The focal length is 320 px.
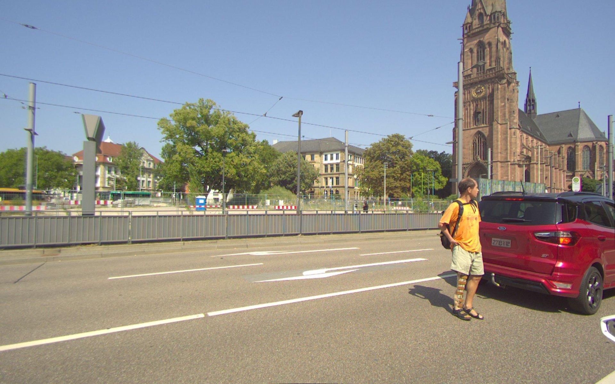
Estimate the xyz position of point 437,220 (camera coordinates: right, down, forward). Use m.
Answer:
(1.63, 0.32, 4.04)

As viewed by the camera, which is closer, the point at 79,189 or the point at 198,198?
the point at 79,189

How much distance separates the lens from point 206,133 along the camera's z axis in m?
59.3

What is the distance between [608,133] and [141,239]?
118 feet

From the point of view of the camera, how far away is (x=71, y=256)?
319 inches

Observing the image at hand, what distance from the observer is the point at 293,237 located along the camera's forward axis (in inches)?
460

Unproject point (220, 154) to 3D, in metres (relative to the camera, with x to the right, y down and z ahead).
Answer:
(-16.90, -7.21, 59.65)

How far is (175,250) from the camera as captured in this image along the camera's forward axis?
30.3ft

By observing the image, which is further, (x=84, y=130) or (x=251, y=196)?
(x=251, y=196)

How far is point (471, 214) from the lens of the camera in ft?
13.1

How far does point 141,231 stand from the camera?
30.7 feet

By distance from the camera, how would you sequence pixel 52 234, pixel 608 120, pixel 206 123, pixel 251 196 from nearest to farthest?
pixel 52 234
pixel 608 120
pixel 206 123
pixel 251 196

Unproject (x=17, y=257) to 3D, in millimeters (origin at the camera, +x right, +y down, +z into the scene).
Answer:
(-6970, 1454, 7524)

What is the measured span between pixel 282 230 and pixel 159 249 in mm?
4208

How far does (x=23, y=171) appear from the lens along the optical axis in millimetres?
16011

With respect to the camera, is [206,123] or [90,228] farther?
[206,123]

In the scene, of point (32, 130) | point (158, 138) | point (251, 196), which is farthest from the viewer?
point (251, 196)

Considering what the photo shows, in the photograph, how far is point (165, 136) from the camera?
6047cm

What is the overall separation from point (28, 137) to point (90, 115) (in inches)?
431

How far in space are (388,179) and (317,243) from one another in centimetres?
6929

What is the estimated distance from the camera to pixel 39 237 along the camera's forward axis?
8.19 m

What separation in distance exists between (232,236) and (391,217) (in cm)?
754

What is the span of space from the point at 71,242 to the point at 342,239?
861 centimetres
